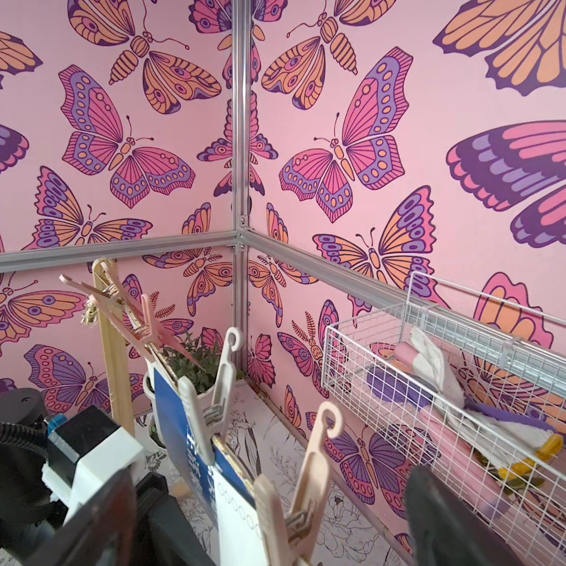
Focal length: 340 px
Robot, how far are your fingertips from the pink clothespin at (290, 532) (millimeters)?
63 mm, roughly.
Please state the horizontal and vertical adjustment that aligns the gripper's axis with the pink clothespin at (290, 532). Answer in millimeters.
Shift 8 mm right and 58 mm down.
